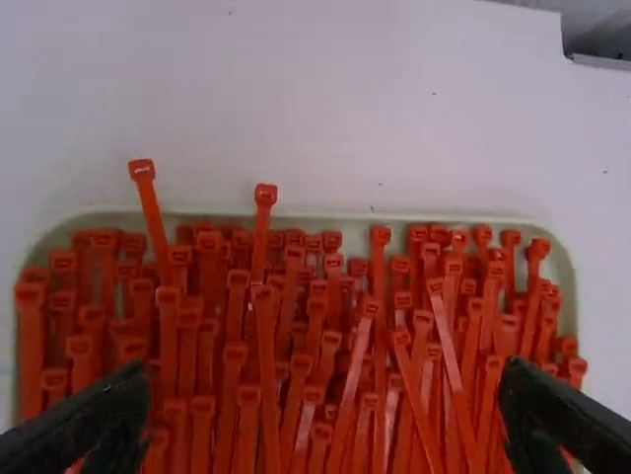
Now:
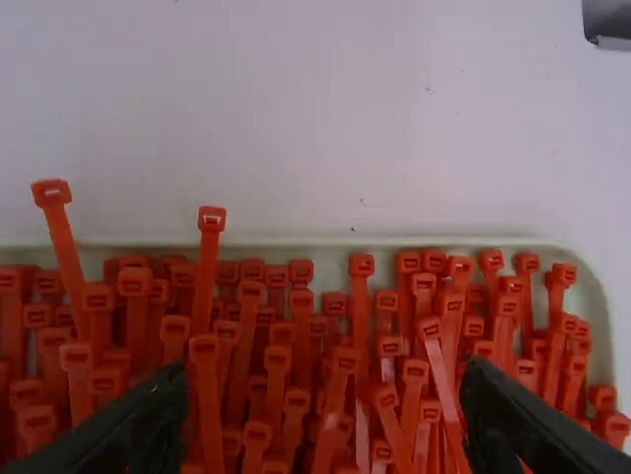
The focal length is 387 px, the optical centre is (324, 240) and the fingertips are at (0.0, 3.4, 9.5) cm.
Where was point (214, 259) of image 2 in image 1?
[268, 226]
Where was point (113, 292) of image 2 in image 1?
[192, 250]
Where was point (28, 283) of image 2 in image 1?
[118, 243]
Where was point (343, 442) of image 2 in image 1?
[366, 373]
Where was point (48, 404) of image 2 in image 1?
[139, 337]
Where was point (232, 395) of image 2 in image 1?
[279, 336]
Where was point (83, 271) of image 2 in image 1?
[166, 233]
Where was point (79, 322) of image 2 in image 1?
[163, 273]
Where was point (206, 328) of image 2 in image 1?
[261, 281]
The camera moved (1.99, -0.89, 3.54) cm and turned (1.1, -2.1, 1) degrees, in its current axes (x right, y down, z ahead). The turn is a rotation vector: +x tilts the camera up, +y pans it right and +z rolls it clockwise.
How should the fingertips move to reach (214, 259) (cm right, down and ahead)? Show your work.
In image 1: (268, 226)
Lens distortion: small
With the camera's turn undone = (268, 226) rotated by (-1.1, 2.1, -1) degrees = (282, 234)
Shift in x = 282 - 214 = 68 px
Pixels from centre = 282 - 324 = -42 px
Depth = (focal length · move right - pixels from centre · move ahead) / shift = (387 · 1.99 - (-42) · 3.54) / 68 = (770.13 - (-148.68)) / 68 = 918.81 / 68 = 13.5 cm
Right of the camera = (x - centre x) · depth / focal length = (214 - 324) · 13.5 / 387 = -3.8 cm
Down from the camera = (y - centre y) · depth / focal length = (259 - 240) · 13.5 / 387 = 0.7 cm
From the fingertips = (right, down, depth) - fingertips = (-3.8, 0.7, 13.5) - (0.0, 3.4, 9.5) = (-3.8, -2.7, 4.0) cm
Between the fingers? no
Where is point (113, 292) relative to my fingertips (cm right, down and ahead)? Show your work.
In image 1: (192, 250)
Lens distortion: small
With the camera's turn undone = (192, 250) rotated by (-1.1, 2.1, -1) degrees = (208, 259)
Shift in x = 208 - 113 = 95 px
Pixels from centre = 208 - 324 = -116 px
Depth = (focal length · move right - pixels from centre · move ahead) / shift = (387 · 1.99 - (-116) · 3.54) / 95 = (770.13 - (-410.64)) / 95 = 1180.77 / 95 = 12.4 cm
Right of the camera = (x - centre x) · depth / focal length = (113 - 324) · 12.4 / 387 = -6.8 cm
Down from the camera = (y - centre y) · depth / focal length = (292 - 240) · 12.4 / 387 = 1.7 cm
From the fingertips = (right, down, depth) - fingertips = (-6.8, 1.7, 12.4) - (0.0, 3.4, 9.5) = (-6.8, -1.7, 2.9) cm
Between the fingers? no
